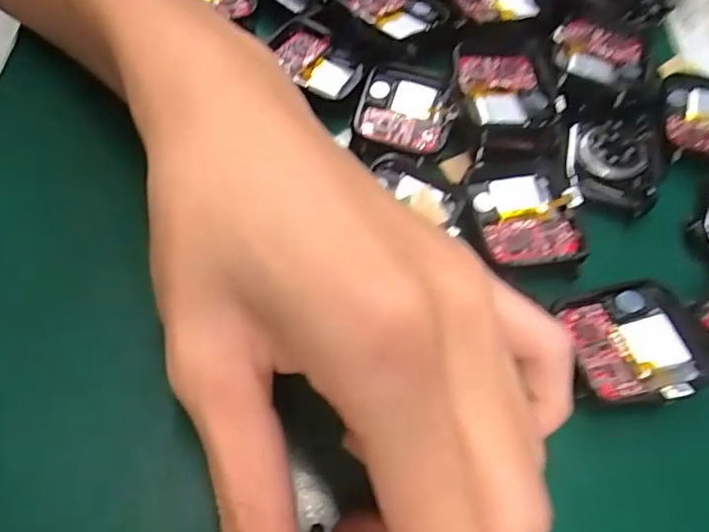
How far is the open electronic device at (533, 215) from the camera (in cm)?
19.5
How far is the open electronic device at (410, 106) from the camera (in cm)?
21.8
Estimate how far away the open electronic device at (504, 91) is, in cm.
21.3
